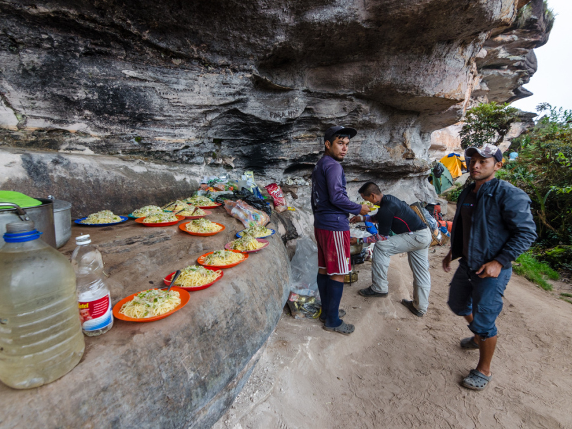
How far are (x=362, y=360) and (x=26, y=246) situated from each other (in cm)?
355

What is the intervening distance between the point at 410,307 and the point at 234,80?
5.02 meters

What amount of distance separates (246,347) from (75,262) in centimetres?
134

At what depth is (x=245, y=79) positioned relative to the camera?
5.25m

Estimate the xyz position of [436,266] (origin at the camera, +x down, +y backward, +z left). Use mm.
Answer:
(1253, -6773, -3640)

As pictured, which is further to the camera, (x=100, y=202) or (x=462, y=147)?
(x=462, y=147)

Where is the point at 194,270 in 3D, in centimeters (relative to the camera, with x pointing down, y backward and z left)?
(47, -233, 77)

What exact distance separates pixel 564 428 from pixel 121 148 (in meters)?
6.31

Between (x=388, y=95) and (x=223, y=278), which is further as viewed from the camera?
(x=388, y=95)

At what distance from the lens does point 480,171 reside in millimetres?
2674

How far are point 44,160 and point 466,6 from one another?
681 cm

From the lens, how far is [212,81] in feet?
16.4

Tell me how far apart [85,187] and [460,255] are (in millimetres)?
4585

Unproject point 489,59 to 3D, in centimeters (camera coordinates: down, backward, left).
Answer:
(-833, -1508, -1095)

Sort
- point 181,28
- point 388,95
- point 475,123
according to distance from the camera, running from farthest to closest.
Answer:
point 475,123, point 388,95, point 181,28

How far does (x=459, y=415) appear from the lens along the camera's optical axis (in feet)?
9.00

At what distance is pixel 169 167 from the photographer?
194 inches

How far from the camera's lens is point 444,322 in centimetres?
422

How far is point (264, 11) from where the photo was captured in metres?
4.42

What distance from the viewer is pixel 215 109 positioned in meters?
5.22

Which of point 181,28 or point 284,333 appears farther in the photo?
point 181,28

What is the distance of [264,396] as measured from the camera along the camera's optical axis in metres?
2.76

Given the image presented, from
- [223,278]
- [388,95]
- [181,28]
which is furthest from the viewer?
[388,95]
